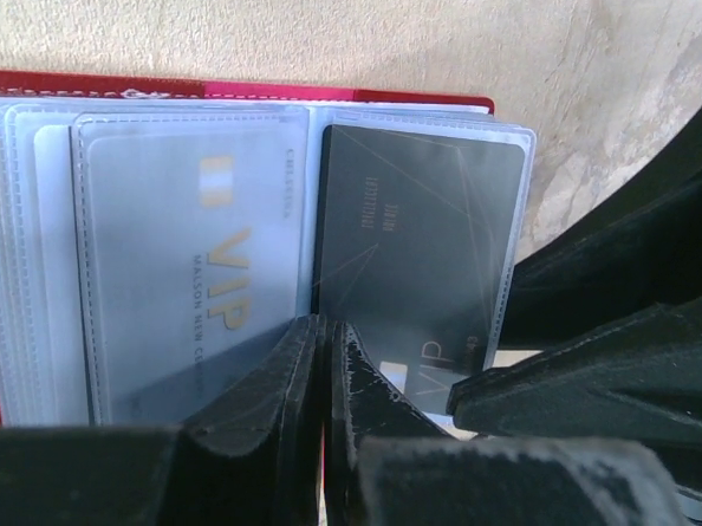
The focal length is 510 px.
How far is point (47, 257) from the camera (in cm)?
9.8
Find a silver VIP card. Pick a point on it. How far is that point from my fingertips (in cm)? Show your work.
Where the fingertips would meet: at (327, 328), depth ≈ 14.8 cm
Silver VIP card: at (188, 177), depth ≈ 11.0 cm
Ahead = object depth - fingertip depth = 11.0 - 14.8 = -3.8 cm
Right of the fingertips ≈ -2.8 cm
Down from the fingertips ≈ -3.9 cm
Straight-line distance = √(ahead² + right² + down²) = √((-3.8)² + (-2.8)² + (-3.9)²) = 6.1 cm
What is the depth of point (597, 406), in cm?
12.9
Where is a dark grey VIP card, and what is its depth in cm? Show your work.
Pixel: (421, 189)
Edges: (315, 261), (507, 281)
Apparent size = √((507 - 315)² + (281 - 261)²) = 193 px
Physical size ≈ 5.3 cm
Distance = focal length × physical size / apparent size = 510 × 5.3 / 193 = 14.0 cm
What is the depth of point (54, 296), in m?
0.101
